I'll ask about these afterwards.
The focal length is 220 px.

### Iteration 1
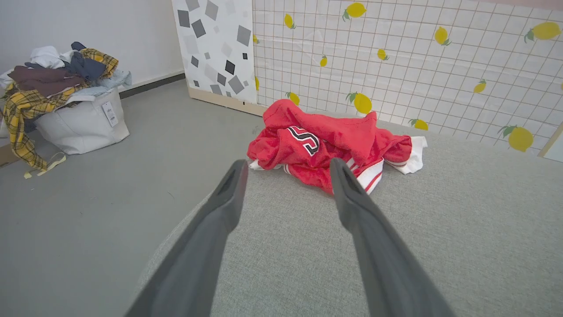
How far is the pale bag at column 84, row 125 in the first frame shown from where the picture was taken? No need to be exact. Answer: The camera is 0.94 metres from the pale bag at column 84, row 125 in the first frame shown.

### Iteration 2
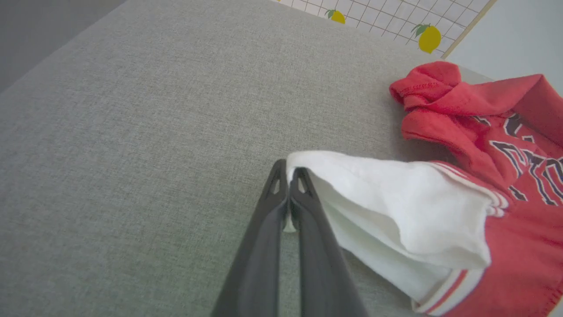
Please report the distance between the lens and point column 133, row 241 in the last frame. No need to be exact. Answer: Roughly 0.13 metres from the viewpoint.
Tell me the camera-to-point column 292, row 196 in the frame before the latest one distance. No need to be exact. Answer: About 0.29 metres.
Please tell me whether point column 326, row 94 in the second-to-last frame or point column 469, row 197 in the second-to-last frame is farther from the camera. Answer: Point column 326, row 94 in the second-to-last frame sits farther back.
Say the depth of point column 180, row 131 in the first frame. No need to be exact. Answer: Roughly 1.20 metres from the viewpoint.
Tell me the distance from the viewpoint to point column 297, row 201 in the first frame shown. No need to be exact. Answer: Roughly 0.28 metres.
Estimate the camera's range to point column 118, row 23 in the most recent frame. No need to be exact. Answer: Looks like 0.24 metres.
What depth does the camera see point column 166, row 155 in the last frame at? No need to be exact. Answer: Approximately 0.16 metres.
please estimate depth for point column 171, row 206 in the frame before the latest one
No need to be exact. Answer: Close to 0.78 metres.
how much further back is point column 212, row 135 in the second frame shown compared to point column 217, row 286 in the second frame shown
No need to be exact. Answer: Point column 212, row 135 in the second frame shown is 0.05 metres farther back.
